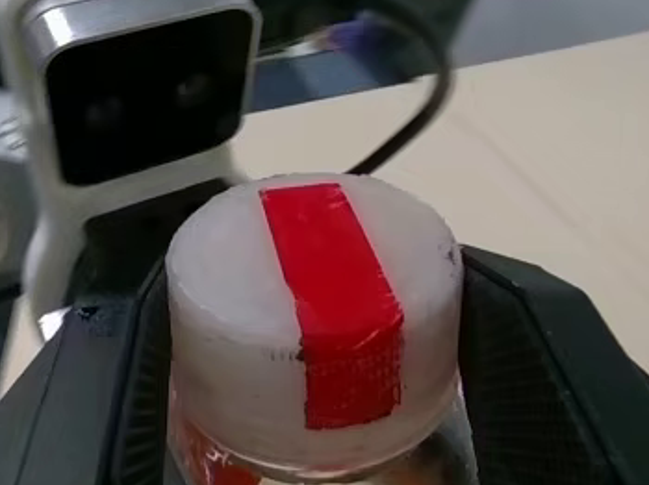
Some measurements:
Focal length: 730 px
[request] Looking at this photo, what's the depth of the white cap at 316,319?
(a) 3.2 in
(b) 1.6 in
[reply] a
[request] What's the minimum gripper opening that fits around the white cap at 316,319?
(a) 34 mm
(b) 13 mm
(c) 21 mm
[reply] a
